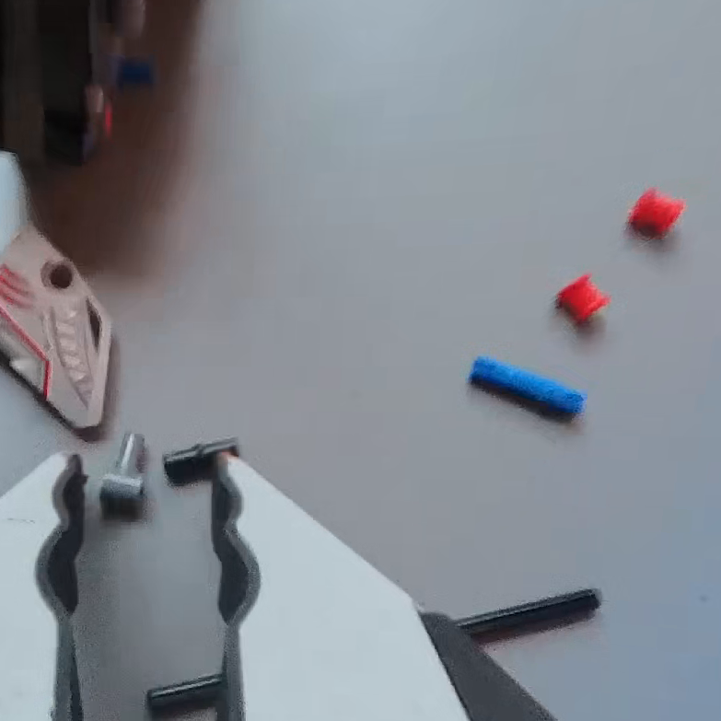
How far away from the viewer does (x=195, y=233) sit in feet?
0.58

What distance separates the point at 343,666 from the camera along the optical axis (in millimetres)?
83

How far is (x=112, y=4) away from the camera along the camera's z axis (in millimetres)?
142

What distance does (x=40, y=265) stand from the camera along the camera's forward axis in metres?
0.15

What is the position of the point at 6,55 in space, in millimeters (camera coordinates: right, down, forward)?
(-65, -54, 137)

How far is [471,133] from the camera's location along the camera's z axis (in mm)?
203

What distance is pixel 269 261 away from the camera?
178 mm

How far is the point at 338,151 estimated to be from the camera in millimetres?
193

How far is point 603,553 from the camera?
17.4cm

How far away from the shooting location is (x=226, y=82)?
192 millimetres
